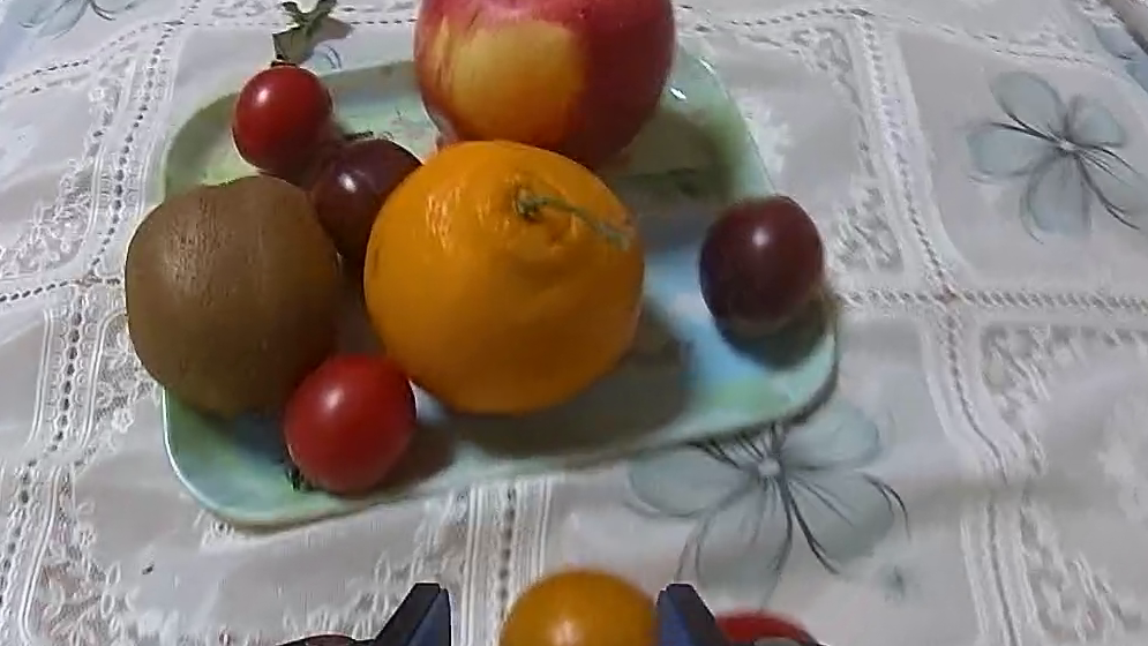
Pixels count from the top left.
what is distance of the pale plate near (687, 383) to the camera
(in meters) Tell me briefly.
In this image, the depth of the pale plate near (687, 383) is roughly 0.241 meters.

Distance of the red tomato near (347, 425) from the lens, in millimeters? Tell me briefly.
The estimated depth of the red tomato near (347, 425) from the camera is 201 millimeters.

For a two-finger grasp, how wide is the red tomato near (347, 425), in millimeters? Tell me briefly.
Edge to edge, the red tomato near (347, 425) spans 35 millimeters.

